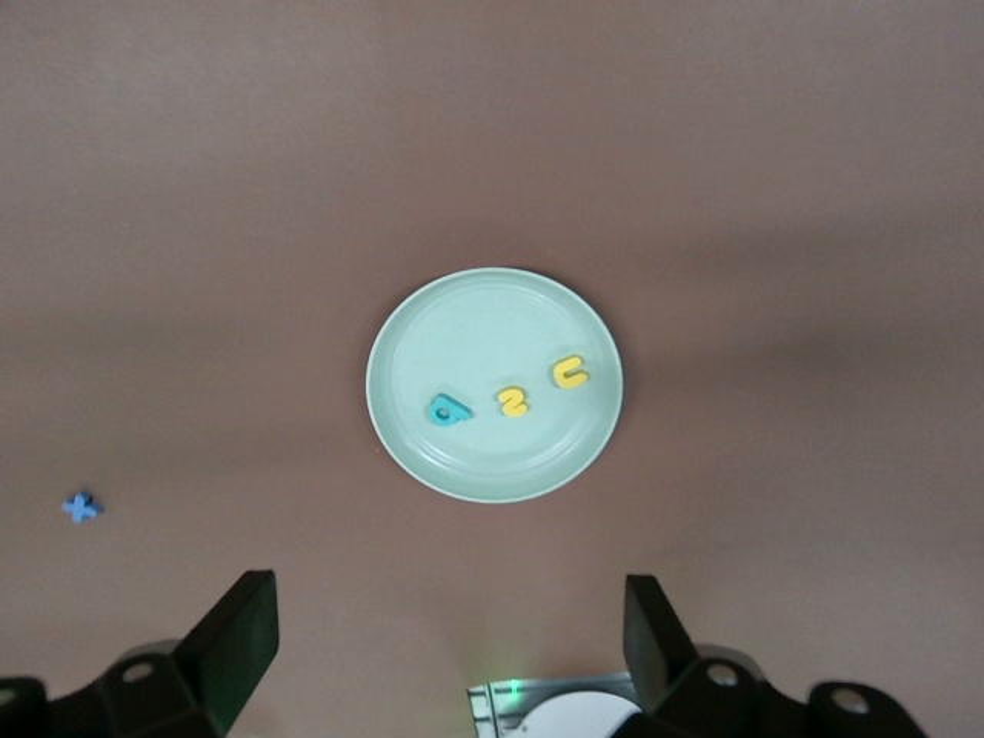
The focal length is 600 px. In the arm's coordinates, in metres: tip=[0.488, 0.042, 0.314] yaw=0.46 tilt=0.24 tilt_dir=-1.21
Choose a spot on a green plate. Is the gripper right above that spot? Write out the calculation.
Green plate: pixel (462, 331)
Where the gripper would land: (487, 308)
Error right in the picture: about -0.020 m
Error up in the picture: about -0.018 m
Picture right, in the arm's axes = (cos(yaw), sin(yaw)) = (cos(0.46), sin(0.46)) = (0.896, 0.444)
Picture up, in the arm's axes = (-sin(yaw), cos(yaw)) = (-0.444, 0.896)
Move = error right * picture right + error up * picture up = -0.020 * (0.896, 0.444) + (-0.018) * (-0.444, 0.896) = (-0.010, -0.025) m
Target = tip + move = (0.488, 0.042) + (-0.010, -0.025) = (0.478, 0.017) m
Distance to move = sqrt((-0.010)^2 + (-0.025)^2) = 0.027 m
Lined up (within 0.02 m)? 0.027 >= 0.02, so no
